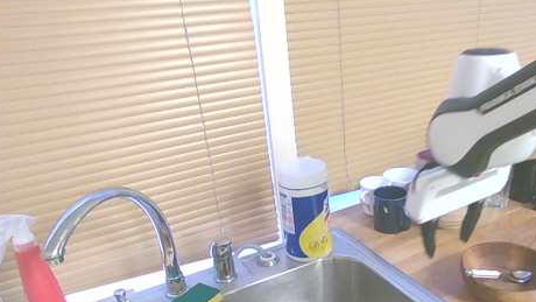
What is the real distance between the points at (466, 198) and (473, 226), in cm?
8.8
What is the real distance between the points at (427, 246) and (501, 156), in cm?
27.6
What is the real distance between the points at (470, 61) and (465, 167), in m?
0.17
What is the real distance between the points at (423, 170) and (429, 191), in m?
0.03
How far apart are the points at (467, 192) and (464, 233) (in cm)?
11.7
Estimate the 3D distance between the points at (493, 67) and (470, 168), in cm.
15.6
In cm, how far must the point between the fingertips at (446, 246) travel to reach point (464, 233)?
4.2
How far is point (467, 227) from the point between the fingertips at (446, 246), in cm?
5.0
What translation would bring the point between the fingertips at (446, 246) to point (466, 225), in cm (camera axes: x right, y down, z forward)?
3.5, -3.8, 0.0
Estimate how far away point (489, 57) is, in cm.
60.2
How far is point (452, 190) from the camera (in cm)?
72.0
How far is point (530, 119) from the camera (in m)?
0.46
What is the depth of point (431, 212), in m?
0.71
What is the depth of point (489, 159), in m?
0.54
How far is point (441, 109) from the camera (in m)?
0.57
